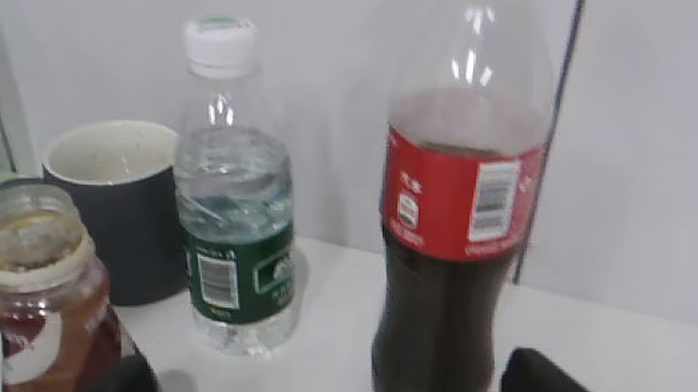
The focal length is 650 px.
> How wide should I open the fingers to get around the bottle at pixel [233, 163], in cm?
5.6
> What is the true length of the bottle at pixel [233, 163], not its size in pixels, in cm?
17.0
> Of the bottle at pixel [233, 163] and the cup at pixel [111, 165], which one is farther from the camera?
cup
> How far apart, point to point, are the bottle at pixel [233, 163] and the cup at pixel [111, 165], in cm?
14.0
